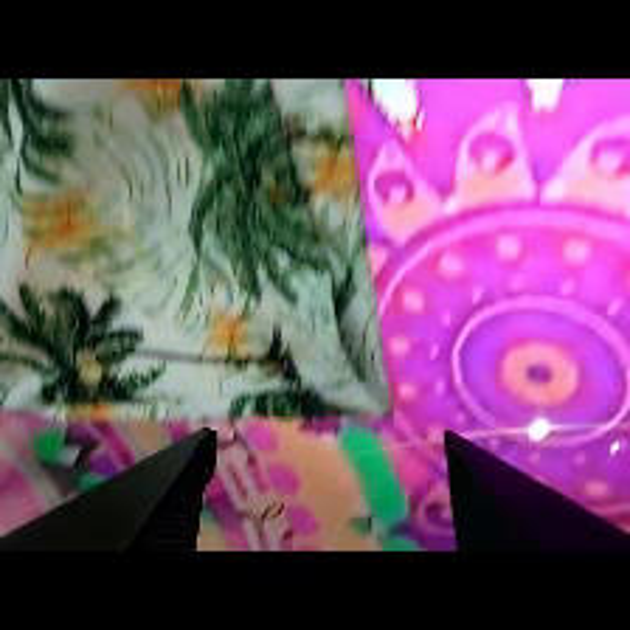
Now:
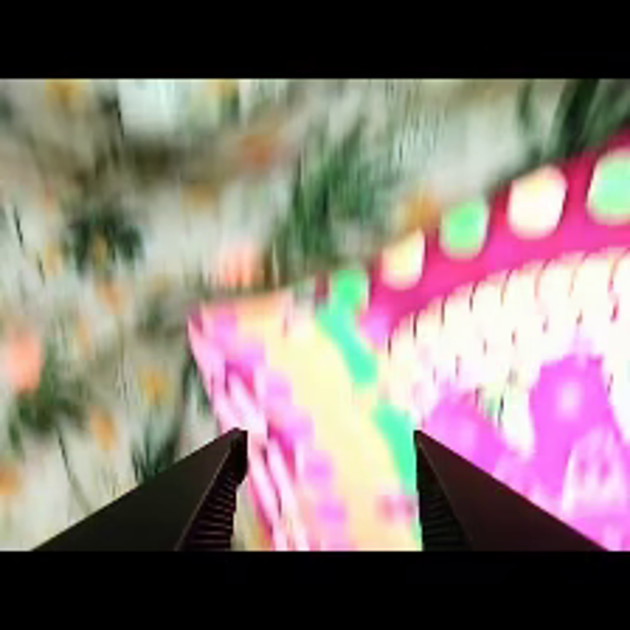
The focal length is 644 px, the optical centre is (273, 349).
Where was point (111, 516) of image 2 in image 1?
on the gripper
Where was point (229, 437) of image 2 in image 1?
on the gripper
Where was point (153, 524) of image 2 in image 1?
on the gripper
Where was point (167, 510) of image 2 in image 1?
on the gripper
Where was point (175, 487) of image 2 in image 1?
on the gripper
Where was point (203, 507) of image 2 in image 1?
on the gripper
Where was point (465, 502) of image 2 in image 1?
on the gripper
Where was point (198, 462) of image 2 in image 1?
on the gripper
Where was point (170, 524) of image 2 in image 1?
on the gripper
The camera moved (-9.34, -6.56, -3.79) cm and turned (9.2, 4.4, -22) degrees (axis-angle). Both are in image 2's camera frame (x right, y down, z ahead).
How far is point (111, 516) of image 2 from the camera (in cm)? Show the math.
In image 1: it moves with the camera, so can't triangulate
Depth ~ 11.5 cm
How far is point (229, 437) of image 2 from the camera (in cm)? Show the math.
In image 1: it moves with the camera, so can't triangulate
Depth ~ 15.9 cm
